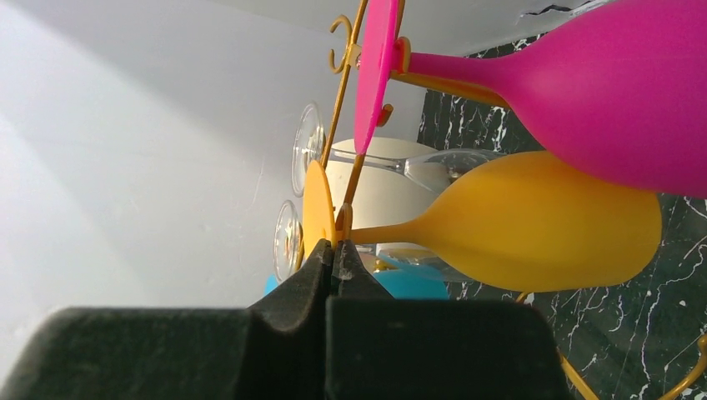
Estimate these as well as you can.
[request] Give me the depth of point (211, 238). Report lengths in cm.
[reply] 73.5
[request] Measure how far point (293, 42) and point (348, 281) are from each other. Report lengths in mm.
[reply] 713
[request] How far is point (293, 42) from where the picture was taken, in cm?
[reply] 71.1
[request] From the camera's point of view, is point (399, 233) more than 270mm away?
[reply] no
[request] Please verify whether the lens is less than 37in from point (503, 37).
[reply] yes
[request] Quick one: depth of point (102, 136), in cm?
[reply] 64.6
